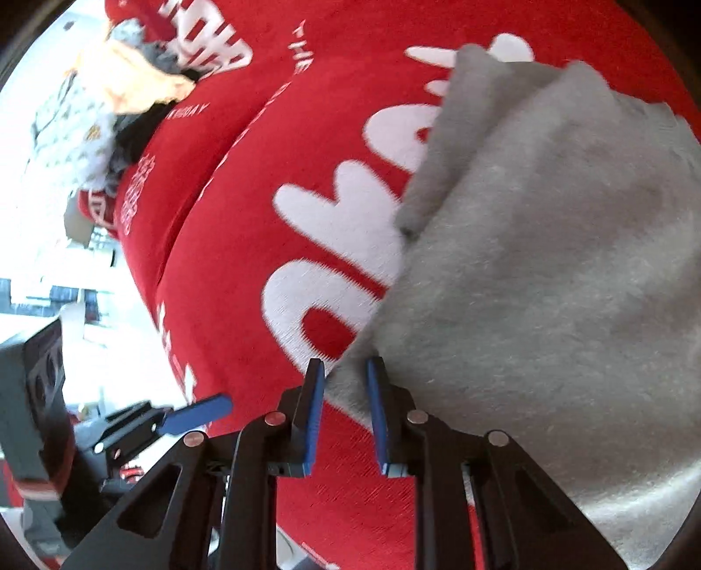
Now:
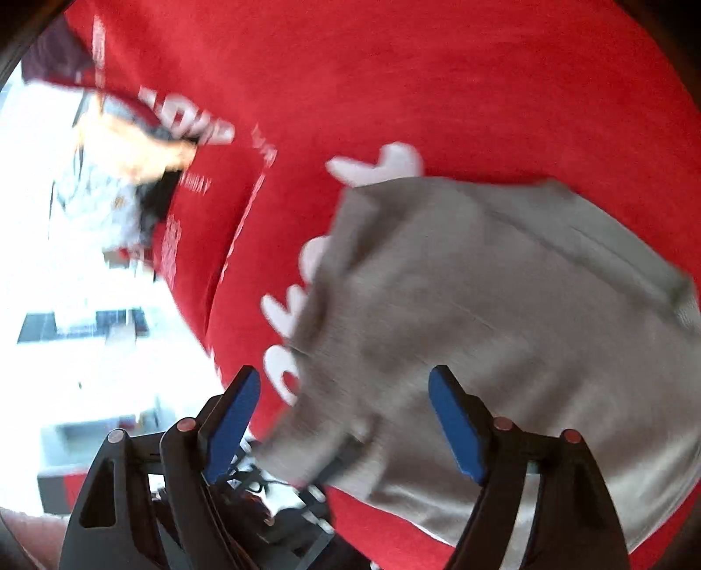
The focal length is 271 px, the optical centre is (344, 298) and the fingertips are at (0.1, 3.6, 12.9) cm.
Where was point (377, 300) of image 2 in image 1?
[544, 149]
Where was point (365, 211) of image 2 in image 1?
[493, 67]
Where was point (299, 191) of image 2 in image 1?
[343, 85]
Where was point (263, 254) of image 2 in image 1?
[278, 149]
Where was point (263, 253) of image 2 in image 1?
[277, 148]
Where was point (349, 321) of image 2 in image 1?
[505, 173]
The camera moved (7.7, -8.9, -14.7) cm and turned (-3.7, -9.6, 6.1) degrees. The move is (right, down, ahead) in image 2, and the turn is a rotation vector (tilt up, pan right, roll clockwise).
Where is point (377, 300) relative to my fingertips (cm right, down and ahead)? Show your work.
In image 1: (544, 149)
Lens distortion: too large to triangulate
Depth: about 21.8 cm
Right of the camera = (x - centre x) * depth / focal length = (377 - 344) * 21.8 / 271 = 2.7 cm
Down from the camera = (y - centre y) * depth / focal length = (300 - 298) * 21.8 / 271 = 0.2 cm
From the fingertips = (right, down, depth) - fingertips = (2.7, 0.2, 21.8) - (0.1, 3.6, 12.9) = (2.6, -3.4, 8.9) cm
Would closing now pinch that exact spot? no
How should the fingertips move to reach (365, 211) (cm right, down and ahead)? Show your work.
In image 1: (493, 67)
Lens distortion: too large to triangulate
Depth: about 22.2 cm
Right of the camera: about 1.7 cm
Down from the camera: about -7.4 cm
From the fingertips = (right, down, depth) - fingertips = (1.7, -7.4, 22.2) - (0.1, 3.6, 12.9) = (1.6, -11.0, 9.3) cm
Would closing now pinch that exact spot? no
